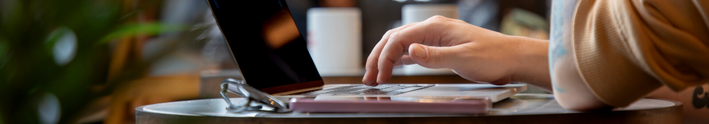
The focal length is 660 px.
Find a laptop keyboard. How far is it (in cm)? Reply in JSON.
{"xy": [366, 90], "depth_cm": 55.2}
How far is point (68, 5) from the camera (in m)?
0.26
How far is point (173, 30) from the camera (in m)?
0.26
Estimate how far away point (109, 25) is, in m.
0.26
